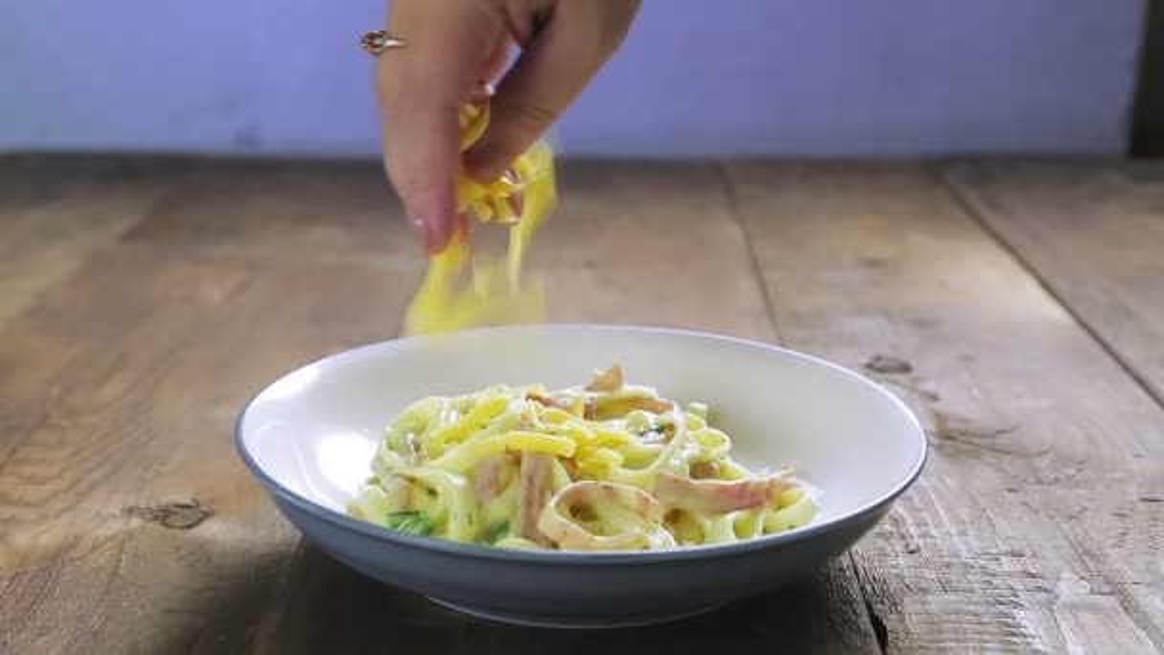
real distance the bacon piece seen at (716,493) to the bowl rim seen at (584,554):
91 millimeters
the bacon piece seen at (716,493) aperture needed:
10 millimeters
max dimension of the bowl rim:
197 millimeters
